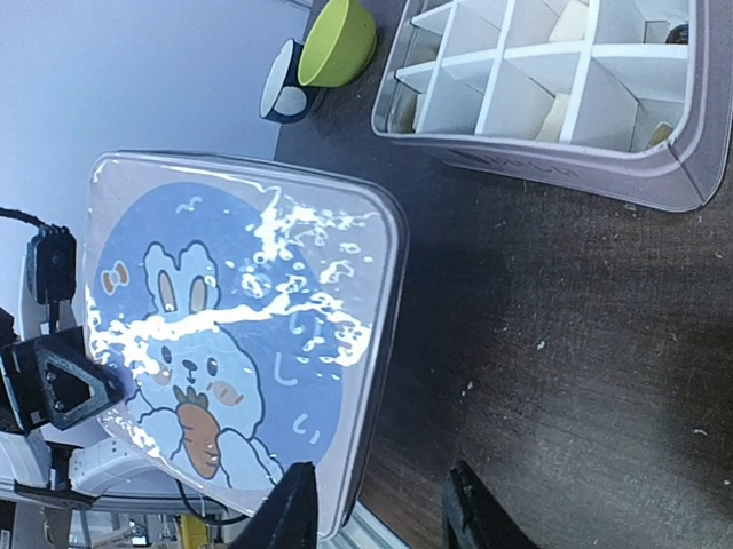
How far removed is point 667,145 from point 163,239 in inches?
7.76

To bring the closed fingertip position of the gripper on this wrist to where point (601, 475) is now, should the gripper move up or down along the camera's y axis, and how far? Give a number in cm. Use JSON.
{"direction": "down", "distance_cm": 3.2}

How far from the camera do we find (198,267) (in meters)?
0.160

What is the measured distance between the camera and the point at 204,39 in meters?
0.585

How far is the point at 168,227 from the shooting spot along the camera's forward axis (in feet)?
0.529

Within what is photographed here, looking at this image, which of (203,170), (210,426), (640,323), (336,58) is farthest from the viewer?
(336,58)

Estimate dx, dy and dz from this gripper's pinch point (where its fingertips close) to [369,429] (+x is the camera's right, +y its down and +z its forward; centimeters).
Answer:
(-0.3, 1.1, 6.1)

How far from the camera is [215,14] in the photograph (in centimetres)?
58.9

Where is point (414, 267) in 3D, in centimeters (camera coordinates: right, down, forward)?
(2.8, -0.3, 26.2)

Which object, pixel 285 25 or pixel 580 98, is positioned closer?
pixel 580 98

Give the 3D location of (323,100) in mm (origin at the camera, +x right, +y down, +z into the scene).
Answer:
(-62, -219, 459)

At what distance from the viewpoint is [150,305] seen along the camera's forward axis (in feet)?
0.566

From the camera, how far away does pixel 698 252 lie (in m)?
0.112

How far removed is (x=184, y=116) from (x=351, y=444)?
2.078ft

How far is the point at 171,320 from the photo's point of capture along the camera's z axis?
0.557 ft

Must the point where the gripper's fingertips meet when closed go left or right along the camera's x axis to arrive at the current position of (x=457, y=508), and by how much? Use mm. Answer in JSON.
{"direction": "right", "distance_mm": 18}

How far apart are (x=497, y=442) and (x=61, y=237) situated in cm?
30.3

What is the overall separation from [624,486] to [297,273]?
0.161 m

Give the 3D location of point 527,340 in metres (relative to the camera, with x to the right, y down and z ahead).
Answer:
(0.076, 0.033, 0.178)

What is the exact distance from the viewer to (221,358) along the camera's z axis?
164 millimetres

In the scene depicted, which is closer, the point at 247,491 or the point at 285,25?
the point at 247,491

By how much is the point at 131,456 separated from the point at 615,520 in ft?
1.587

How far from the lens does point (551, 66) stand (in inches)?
5.08

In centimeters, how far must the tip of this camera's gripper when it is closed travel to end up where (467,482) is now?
2.6

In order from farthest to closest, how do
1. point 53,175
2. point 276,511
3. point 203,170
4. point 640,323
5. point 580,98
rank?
point 53,175
point 203,170
point 640,323
point 580,98
point 276,511

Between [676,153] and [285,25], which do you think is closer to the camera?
[676,153]

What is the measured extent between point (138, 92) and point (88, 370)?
1.819 feet
